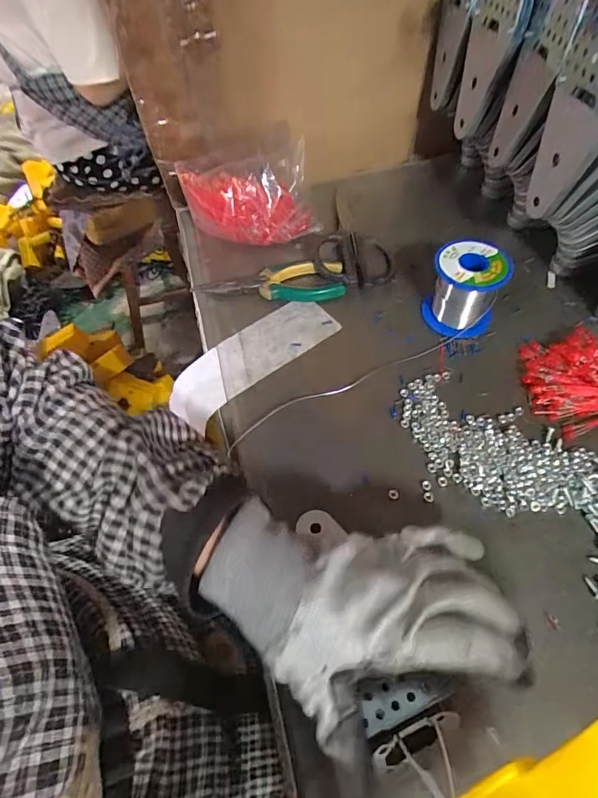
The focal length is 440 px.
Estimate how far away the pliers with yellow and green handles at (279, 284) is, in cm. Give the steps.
Opposite edges: (194, 288), (346, 287)
Real span ≈ 15.6 cm
Span in the image = √((346 − 194)² + (288 − 287)²) = 152 px
Depth = focal length × real span ÷ span in the image = 440 × 15.6 ÷ 152 = 45.2 cm
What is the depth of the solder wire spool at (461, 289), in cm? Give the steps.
Opposite edges: (479, 240), (453, 338)
Real span ≈ 9.2 cm
Span in the image = √((479 − 453)² + (338 − 240)²) = 101 px
Depth = focal length × real span ÷ span in the image = 440 × 9.2 ÷ 101 = 40.1 cm
